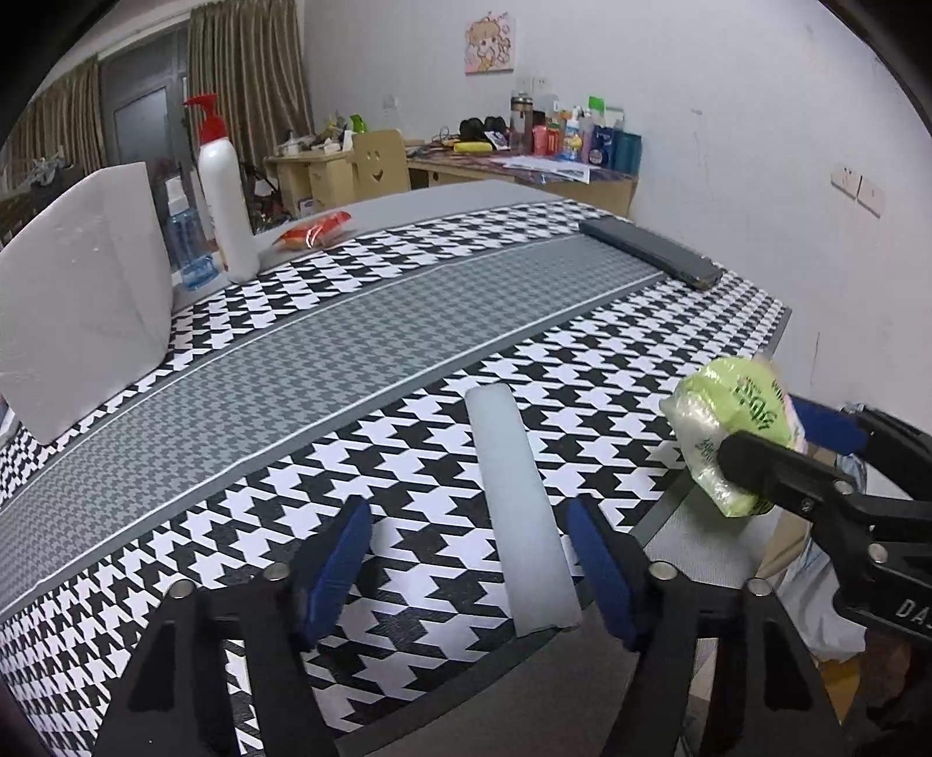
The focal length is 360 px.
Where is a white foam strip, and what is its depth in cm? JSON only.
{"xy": [539, 582], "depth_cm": 10.4}
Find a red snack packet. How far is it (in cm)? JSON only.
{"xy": [315, 232], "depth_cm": 31.2}
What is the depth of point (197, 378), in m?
0.19
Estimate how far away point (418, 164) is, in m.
0.84
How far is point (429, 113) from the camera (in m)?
1.39
